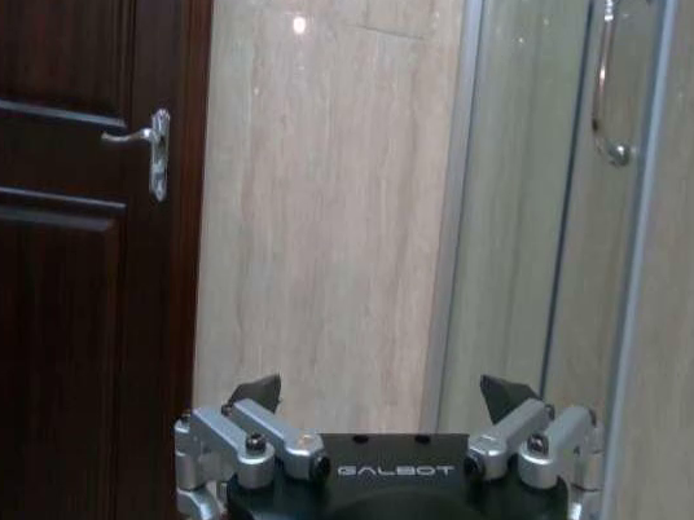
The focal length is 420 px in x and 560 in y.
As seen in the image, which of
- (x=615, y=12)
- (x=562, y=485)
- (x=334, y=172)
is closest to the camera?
(x=562, y=485)

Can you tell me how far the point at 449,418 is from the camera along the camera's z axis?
3.057 ft

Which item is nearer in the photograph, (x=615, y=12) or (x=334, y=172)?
(x=615, y=12)

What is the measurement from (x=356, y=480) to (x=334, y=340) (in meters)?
0.808

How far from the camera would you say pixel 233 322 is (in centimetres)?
90.4

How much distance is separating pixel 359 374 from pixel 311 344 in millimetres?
119

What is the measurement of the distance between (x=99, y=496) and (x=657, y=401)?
54.70 inches

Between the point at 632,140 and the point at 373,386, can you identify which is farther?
the point at 373,386

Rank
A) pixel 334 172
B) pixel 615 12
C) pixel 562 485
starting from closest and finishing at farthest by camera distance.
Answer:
1. pixel 562 485
2. pixel 615 12
3. pixel 334 172

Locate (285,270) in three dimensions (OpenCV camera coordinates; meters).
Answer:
(-0.128, 0.017, 0.901)

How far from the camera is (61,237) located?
37.38 inches

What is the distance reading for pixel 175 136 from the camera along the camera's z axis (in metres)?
0.845

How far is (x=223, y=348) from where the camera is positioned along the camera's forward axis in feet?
2.981

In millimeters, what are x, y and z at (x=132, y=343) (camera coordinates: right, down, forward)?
(-495, 145, 992)

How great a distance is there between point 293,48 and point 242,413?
0.796 m

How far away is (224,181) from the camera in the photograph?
87.0cm

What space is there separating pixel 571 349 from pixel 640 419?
70.4 centimetres

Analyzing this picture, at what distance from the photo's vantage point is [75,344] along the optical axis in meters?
0.982

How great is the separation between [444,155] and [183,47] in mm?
559

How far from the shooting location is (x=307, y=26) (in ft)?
2.797

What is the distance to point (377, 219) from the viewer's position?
90.8 cm

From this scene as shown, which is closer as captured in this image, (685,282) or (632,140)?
(632,140)

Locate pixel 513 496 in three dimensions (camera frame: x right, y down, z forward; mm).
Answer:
(49, 52, 123)
